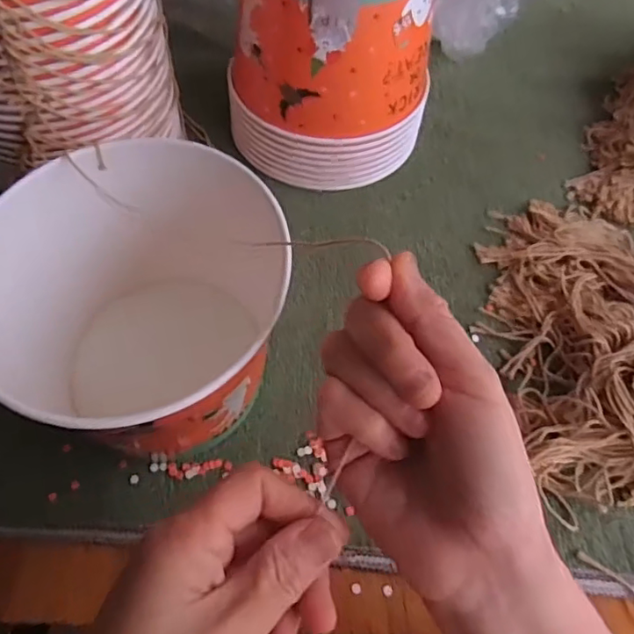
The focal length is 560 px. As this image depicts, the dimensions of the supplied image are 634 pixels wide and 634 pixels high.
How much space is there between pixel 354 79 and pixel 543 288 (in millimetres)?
204

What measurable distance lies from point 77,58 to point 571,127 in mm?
433

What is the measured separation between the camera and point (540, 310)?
41.8cm

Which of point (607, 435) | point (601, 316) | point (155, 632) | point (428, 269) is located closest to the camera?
point (155, 632)

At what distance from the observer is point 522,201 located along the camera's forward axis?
1.554 feet

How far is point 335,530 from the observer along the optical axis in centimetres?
23.2

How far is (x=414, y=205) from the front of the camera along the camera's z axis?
1.549ft

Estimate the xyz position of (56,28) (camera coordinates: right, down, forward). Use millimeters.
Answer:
(-150, -166, 300)

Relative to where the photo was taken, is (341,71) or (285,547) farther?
(341,71)

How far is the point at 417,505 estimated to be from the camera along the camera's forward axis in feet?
0.73

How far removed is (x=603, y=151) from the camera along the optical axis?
500 mm

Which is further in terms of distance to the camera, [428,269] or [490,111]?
[490,111]

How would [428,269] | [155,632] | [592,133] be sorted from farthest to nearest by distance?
1. [592,133]
2. [428,269]
3. [155,632]

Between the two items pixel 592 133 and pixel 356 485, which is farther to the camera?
pixel 592 133

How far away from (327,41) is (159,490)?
308mm

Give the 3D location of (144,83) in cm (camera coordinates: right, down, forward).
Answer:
(-12.4, -16.9, 38.4)

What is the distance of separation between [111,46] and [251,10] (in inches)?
3.90

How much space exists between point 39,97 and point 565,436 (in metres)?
0.39

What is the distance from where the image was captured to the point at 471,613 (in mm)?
217

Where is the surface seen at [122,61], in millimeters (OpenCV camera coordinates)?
(-130, -170, 353)

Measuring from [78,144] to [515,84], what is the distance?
1.394 ft

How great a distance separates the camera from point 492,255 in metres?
0.45

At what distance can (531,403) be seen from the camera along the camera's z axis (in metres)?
0.39
